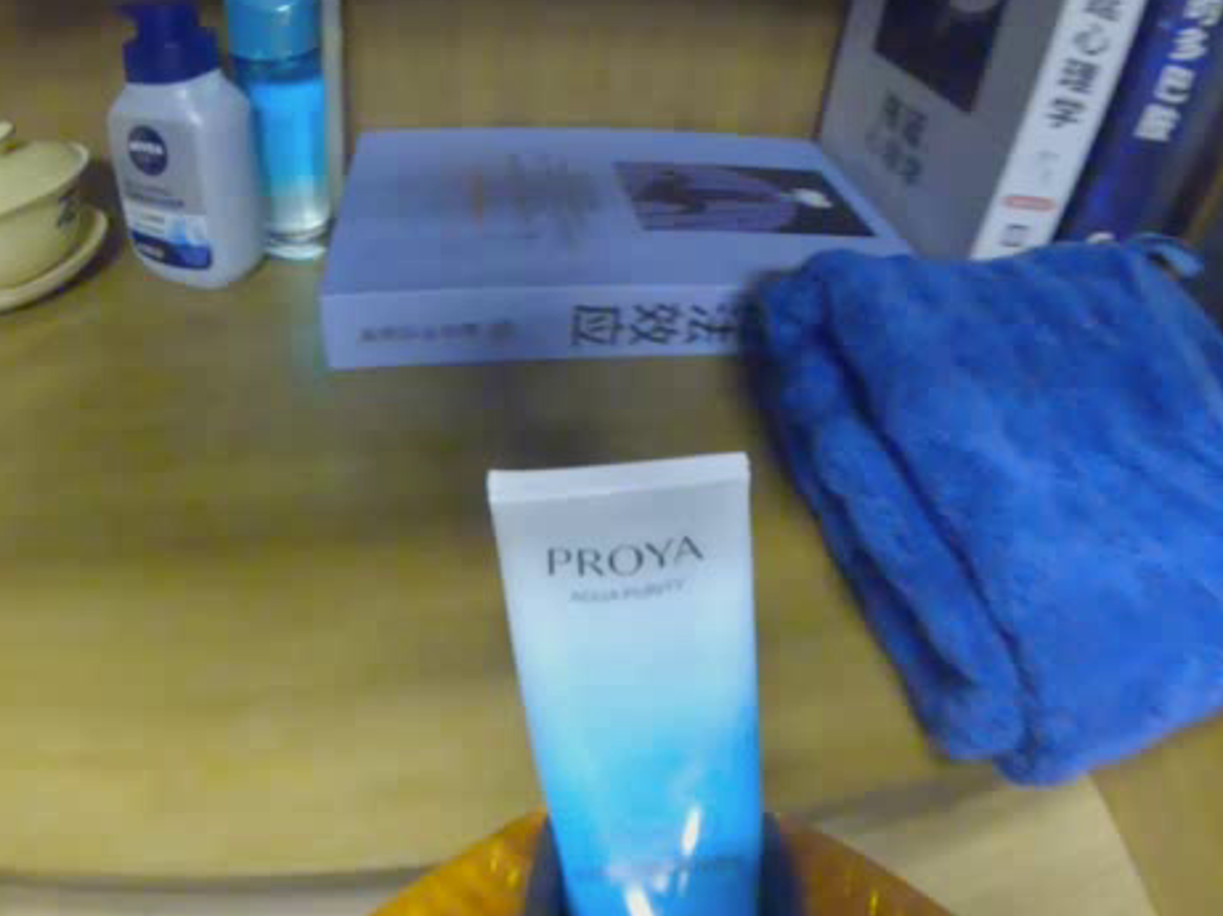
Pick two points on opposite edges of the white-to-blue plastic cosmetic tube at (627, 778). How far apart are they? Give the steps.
Physical span ≈ 3.4 cm
Opposite edges: (538, 786), (763, 768)
Span in the image = √((763 − 538)² + (786 − 768)²) = 226 px
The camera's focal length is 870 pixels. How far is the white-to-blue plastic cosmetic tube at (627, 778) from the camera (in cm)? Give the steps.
Distance from the camera = focal length × physical span ÷ span in the image = 870 × 3.4 ÷ 226 = 13.1 cm
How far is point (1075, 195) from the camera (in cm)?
28.4
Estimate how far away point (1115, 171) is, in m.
0.268
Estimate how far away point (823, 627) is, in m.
0.238
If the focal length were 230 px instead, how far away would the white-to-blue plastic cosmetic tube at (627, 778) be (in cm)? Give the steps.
Distance from the camera = focal length × physical span ÷ span in the image = 230 × 3.4 ÷ 226 = 3.5 cm
